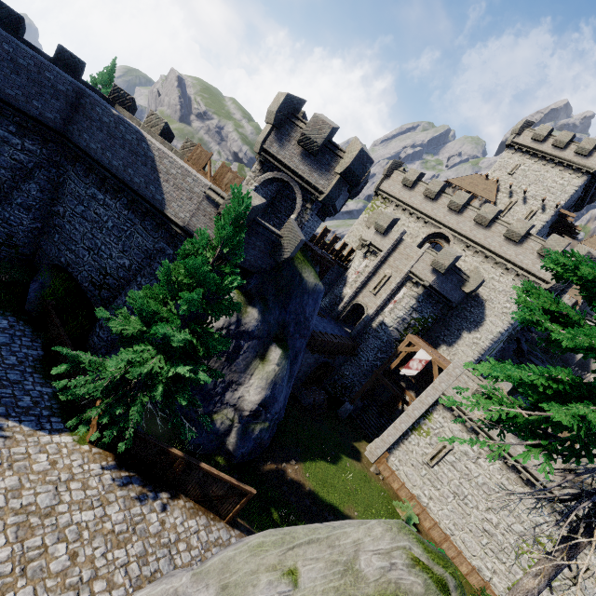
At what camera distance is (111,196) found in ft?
52.8

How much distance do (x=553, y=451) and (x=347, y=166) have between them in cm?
1536

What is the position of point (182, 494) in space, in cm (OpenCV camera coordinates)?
(-445, 755, 1143)

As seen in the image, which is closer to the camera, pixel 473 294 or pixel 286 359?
pixel 286 359

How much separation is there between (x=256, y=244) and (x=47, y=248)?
41.5 ft

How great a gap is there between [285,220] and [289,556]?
20.4 m

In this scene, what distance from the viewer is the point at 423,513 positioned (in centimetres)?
2195

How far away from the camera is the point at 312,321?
2070cm

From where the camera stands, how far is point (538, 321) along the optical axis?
5020 millimetres

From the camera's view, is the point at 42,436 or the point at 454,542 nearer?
the point at 42,436

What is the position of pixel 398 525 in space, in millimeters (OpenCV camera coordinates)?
(1995, 4537, 5938)

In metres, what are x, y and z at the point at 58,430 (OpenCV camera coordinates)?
(-8.19, 4.53, 10.18)

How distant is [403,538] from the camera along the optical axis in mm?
5727

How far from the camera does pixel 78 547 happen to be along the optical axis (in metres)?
7.80

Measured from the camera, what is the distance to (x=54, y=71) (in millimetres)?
14375

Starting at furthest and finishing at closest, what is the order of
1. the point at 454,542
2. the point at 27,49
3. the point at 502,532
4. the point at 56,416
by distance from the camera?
the point at 454,542
the point at 502,532
the point at 27,49
the point at 56,416

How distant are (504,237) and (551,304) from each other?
2648 cm

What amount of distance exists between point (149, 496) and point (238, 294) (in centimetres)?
918

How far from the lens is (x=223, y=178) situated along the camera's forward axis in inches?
725

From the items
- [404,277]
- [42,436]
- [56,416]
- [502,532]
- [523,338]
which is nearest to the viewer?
[42,436]

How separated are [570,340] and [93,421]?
1367 centimetres

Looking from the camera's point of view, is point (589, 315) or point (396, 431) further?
point (589, 315)

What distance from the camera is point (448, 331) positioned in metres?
28.8
